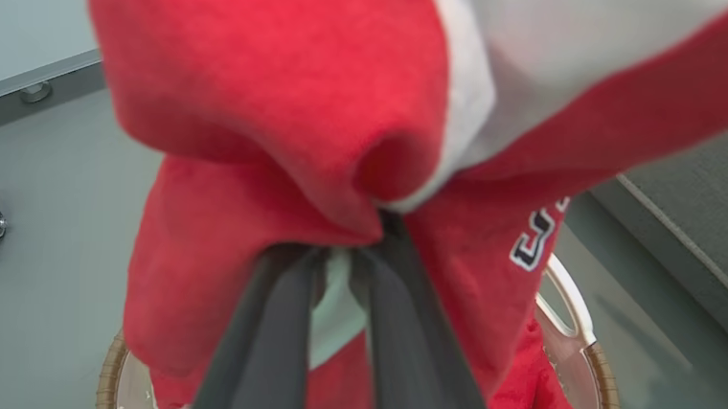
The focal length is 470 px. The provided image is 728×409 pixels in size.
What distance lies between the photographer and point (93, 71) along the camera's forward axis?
0.589 metres

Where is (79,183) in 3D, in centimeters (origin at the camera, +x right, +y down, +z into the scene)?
(-31.9, -2.3, 50.6)

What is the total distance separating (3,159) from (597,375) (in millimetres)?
620

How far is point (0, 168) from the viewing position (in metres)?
0.505

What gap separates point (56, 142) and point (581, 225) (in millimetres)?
615

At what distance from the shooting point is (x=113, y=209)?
49.5 cm

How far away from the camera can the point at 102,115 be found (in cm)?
55.2

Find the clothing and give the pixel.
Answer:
[266,3]

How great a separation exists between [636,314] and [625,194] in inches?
5.15

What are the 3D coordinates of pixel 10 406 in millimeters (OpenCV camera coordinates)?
(-306, 177, 400)

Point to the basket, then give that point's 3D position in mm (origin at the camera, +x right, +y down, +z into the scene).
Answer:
(598,387), at (146, 113, 317)

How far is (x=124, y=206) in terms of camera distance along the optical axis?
1.630 ft

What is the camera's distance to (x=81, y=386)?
0.413m

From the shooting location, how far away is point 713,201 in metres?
0.371

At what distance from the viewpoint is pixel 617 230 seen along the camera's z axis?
539mm

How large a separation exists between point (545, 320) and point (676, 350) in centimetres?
22.4
